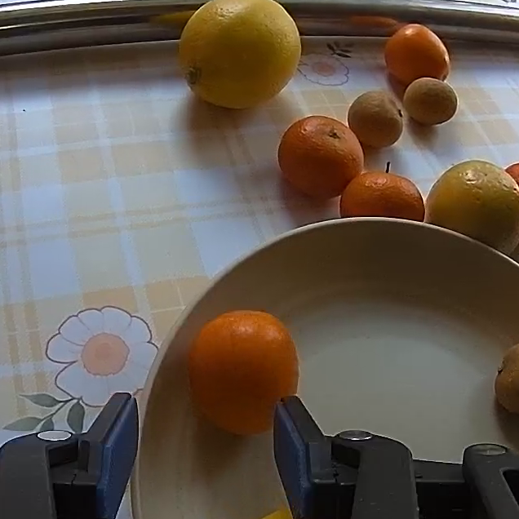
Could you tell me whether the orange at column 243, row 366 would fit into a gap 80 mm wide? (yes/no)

Yes

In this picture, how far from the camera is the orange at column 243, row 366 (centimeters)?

18.0 cm, roughly.

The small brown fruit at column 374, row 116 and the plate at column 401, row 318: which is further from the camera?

It would be the small brown fruit.

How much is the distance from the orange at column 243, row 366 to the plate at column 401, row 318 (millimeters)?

About 89 mm, straight-line.

